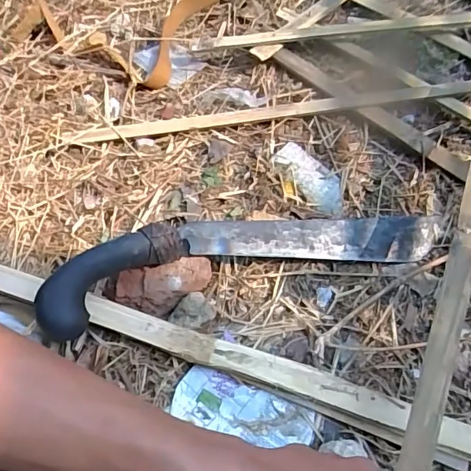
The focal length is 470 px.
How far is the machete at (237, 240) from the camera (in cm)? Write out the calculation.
Edges: (35, 309), (435, 217)
Real size ≈ 38.6 cm
Size in pixels = sqrt((435 - 35)^2 + (309 - 217)^2) = 410 px
Distance = focal length * real size / size in pixels = 470 * 38.6 / 410 = 44.2 cm
